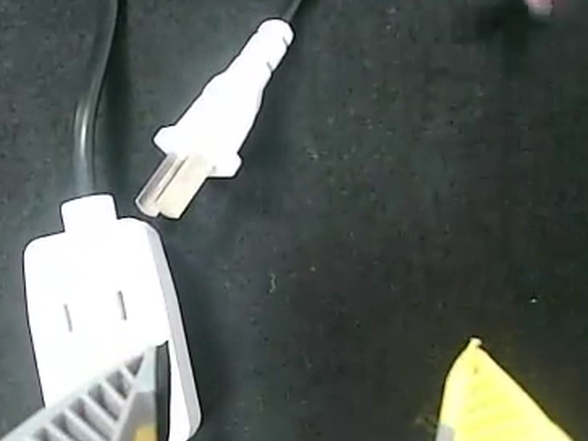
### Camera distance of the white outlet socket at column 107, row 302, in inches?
About 5.8 in.

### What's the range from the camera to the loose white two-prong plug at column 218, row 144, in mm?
About 158 mm.

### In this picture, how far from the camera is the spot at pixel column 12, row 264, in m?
0.167 m.

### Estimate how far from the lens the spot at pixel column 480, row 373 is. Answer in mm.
It's about 121 mm away.

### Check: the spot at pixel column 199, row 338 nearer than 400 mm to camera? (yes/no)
Yes

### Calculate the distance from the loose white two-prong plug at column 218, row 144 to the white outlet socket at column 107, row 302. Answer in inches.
Roughly 1.6 in.

